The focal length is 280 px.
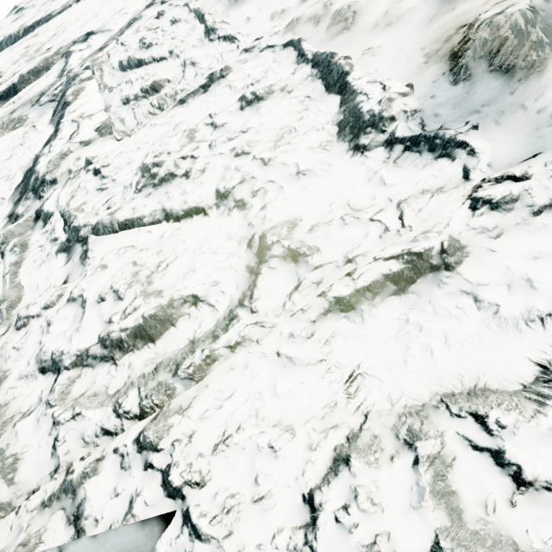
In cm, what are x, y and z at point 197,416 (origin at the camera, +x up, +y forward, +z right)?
(-157, 308, -88)

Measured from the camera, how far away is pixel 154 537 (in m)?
2.70

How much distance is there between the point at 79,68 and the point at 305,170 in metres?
11.7

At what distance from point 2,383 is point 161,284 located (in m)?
3.18

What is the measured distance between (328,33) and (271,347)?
20.7 feet

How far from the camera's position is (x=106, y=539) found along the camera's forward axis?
2.69 m

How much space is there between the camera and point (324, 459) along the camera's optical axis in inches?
100

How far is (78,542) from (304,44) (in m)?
8.48

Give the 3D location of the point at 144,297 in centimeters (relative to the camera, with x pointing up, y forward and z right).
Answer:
(-31, 406, -194)

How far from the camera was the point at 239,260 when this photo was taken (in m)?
3.96

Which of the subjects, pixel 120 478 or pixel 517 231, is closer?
pixel 517 231

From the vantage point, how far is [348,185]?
393 cm

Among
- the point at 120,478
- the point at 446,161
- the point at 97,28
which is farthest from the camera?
the point at 97,28

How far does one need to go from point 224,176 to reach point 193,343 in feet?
9.43

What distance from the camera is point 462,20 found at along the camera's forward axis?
4.05 metres

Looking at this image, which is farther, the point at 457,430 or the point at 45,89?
the point at 45,89

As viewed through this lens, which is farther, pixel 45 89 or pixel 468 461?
pixel 45 89

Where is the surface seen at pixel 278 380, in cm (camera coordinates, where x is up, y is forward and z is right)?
(-115, 303, 2)

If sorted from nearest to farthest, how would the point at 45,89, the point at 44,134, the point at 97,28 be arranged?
the point at 44,134, the point at 45,89, the point at 97,28

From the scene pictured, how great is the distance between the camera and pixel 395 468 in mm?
2291

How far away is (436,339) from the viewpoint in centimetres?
276

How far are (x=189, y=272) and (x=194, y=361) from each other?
137cm

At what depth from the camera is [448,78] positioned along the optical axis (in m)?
3.86
